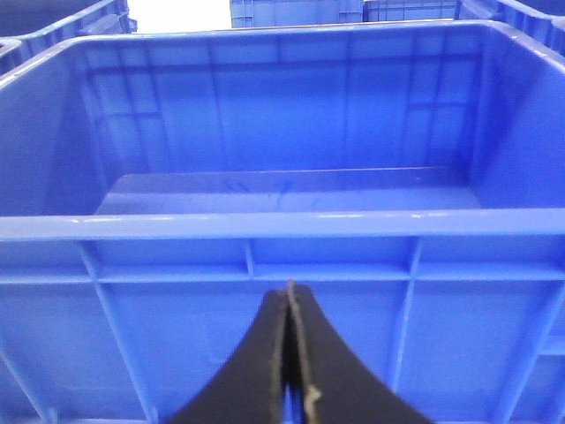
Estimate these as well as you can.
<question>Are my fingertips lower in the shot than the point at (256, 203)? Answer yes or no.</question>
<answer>Yes.</answer>
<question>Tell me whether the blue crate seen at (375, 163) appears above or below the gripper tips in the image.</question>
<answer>In the image, the blue crate seen at (375, 163) is above the gripper tips.</answer>
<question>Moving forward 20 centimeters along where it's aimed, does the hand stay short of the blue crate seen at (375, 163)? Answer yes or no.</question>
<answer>yes</answer>
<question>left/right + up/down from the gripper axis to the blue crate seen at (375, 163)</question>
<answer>You'd move 0.105 meters to the right and 0.065 meters down.</answer>
